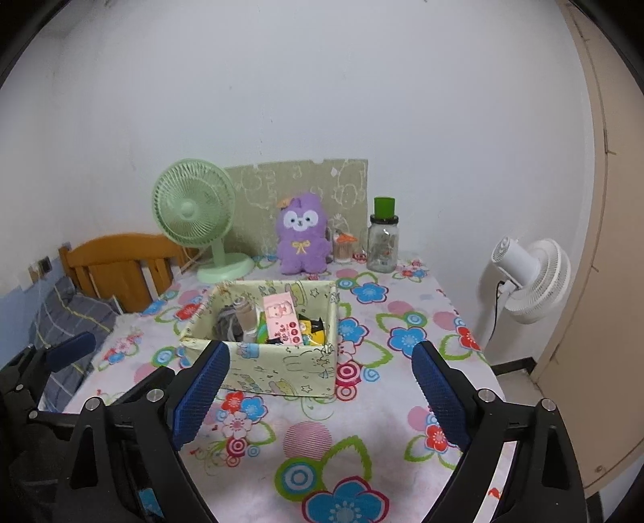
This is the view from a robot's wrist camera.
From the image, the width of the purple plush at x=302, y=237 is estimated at 12.8 cm.
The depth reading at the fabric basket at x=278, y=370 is 27.7 cm.
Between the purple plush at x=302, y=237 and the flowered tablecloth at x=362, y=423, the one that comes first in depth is the flowered tablecloth.
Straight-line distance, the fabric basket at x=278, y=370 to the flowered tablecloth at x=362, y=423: 12.4 cm.
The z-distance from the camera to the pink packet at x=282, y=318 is 31.5 cm.
